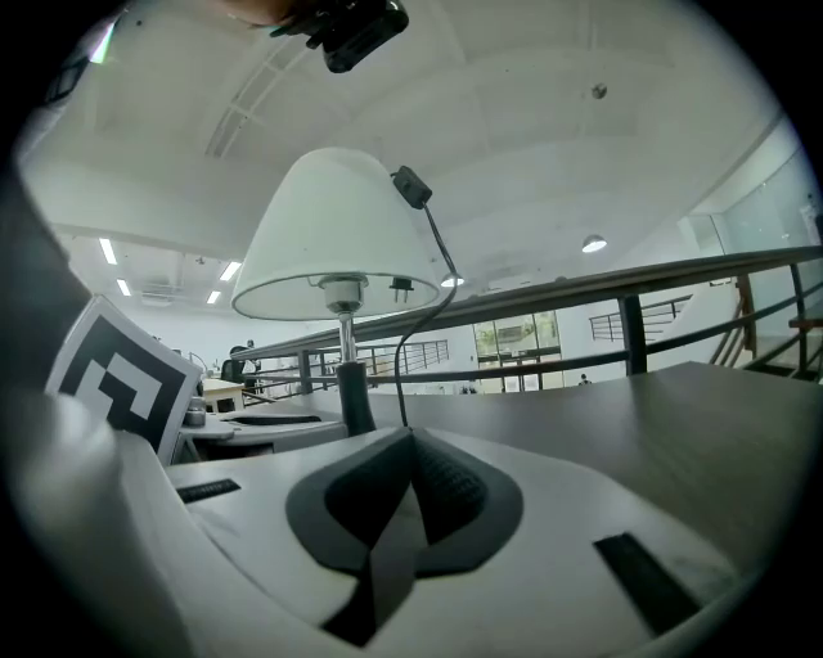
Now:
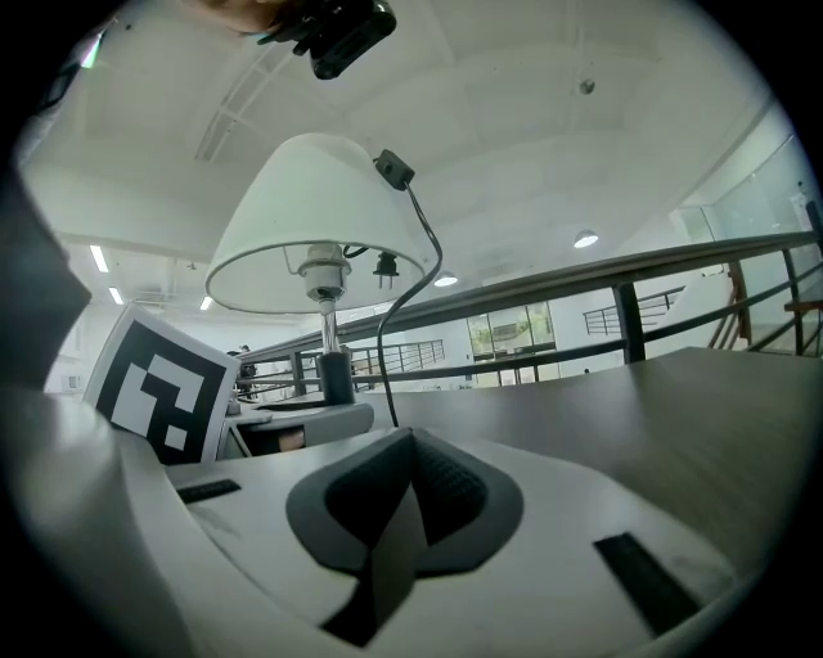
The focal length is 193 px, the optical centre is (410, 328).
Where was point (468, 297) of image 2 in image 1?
[476, 304]
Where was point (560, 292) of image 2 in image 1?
[565, 302]
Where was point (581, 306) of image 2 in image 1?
[588, 312]
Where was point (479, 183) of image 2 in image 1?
[488, 184]
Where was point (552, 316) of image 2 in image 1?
[558, 321]
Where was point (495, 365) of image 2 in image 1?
[500, 371]
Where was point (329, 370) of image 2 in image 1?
[347, 380]
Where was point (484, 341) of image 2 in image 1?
[488, 342]
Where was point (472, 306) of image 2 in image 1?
[479, 313]
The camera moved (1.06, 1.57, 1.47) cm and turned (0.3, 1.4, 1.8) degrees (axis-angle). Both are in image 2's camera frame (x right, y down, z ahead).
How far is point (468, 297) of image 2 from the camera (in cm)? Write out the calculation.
Same point in image 1: (476, 304)
Lens distortion: small
Without the rotation = (476, 304) rotated by (-0.3, -1.4, -1.8) degrees = (470, 303)
Parallax in y = 303 - 297 = 6 px, too small to triangulate
Depth ~ 54.2 cm
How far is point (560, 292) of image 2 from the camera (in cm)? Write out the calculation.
Same point in image 1: (565, 302)
Lens distortion: too large to triangulate
Depth ~ 43.9 cm
